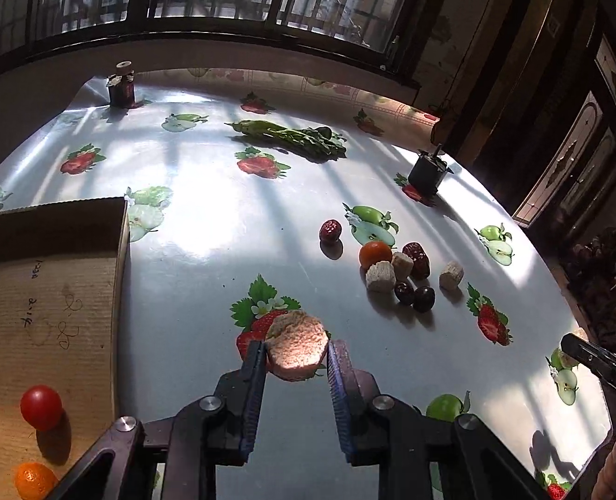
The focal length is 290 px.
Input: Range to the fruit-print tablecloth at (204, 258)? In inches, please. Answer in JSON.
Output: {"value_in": 9}
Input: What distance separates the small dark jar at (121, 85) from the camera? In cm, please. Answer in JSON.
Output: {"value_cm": 41}
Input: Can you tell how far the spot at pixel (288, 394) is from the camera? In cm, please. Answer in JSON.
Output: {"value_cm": 18}
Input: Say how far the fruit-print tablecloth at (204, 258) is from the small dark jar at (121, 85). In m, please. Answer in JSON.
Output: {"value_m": 0.47}
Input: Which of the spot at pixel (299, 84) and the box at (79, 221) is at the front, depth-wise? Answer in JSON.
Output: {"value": "box at (79, 221)"}
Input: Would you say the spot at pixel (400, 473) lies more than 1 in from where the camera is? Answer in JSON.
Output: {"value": true}
